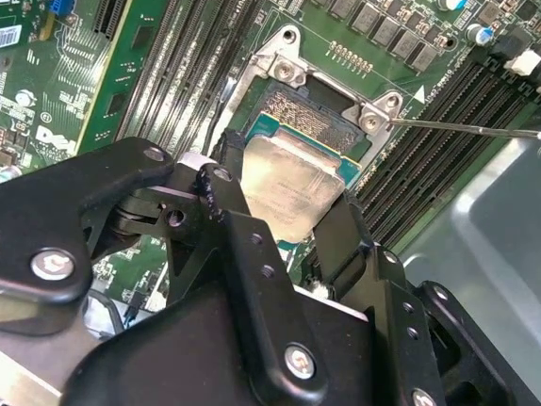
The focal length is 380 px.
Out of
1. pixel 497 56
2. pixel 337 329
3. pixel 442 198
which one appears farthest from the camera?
pixel 442 198

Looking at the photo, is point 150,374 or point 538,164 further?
point 538,164

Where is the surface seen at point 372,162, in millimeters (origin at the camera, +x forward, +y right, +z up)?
(190, 51, 20)

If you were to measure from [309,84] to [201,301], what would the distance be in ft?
0.408

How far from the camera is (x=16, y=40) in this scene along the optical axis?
0.426 ft

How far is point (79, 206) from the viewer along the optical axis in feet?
0.241

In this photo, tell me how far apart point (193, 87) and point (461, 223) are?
0.486ft

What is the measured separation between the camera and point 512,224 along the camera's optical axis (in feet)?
0.551

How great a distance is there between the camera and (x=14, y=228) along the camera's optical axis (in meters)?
0.061

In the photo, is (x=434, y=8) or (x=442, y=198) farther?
(x=442, y=198)

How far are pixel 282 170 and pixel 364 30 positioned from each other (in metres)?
0.067

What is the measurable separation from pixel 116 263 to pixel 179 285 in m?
0.143

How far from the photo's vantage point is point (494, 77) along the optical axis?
165 mm

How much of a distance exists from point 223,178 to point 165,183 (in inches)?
0.67

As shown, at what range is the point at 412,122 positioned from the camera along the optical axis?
156 mm

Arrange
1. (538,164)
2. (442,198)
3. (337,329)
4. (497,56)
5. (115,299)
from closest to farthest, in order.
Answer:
1. (337,329)
2. (497,56)
3. (538,164)
4. (442,198)
5. (115,299)

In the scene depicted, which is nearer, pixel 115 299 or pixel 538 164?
pixel 538 164

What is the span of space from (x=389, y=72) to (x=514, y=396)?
13.0cm

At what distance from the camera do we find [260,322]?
0.065 metres

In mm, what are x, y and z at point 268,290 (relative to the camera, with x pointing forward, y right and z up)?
(73, 0, -17)

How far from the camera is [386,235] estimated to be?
0.211 m

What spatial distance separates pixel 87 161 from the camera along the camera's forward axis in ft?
0.284

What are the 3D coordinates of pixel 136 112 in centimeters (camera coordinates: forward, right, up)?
(17.0, -6.2, 4.2)
